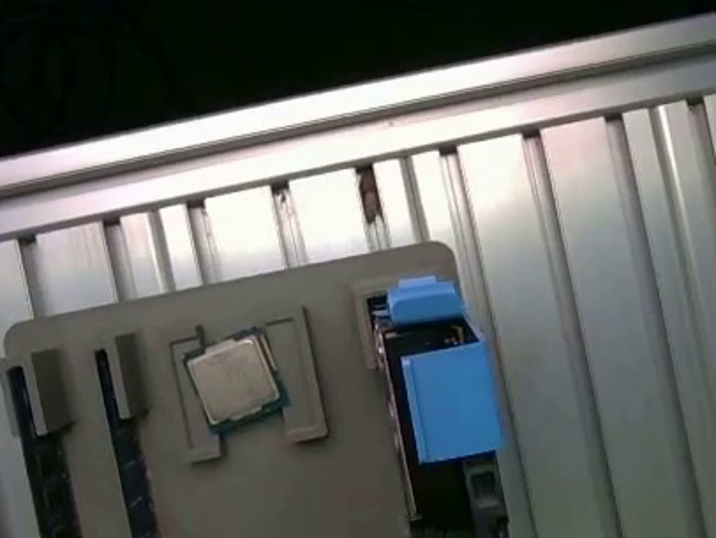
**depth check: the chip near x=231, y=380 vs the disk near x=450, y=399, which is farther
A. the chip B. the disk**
A

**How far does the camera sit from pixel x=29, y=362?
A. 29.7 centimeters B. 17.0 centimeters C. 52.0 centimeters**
A

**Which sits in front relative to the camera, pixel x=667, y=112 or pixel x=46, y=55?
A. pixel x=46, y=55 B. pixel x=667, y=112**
B

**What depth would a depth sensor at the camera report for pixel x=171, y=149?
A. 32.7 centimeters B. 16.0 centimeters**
A

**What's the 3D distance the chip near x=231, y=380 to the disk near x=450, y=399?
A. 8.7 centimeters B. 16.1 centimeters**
B

